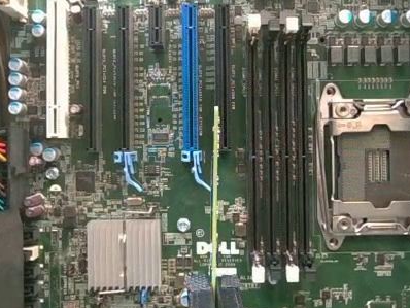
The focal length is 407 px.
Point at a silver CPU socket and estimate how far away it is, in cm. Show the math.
Pixel: (375, 163)
Opposite edges: (381, 99), (382, 235)
Apparent size = √((382 − 381)² + (235 − 99)²) = 136 px
Real size ≈ 8.5 cm
Depth = focal length × real size ÷ apparent size = 407 × 8.5 ÷ 136 = 25.4 cm
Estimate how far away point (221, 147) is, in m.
0.252
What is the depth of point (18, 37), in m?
0.258
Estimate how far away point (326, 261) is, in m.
0.252
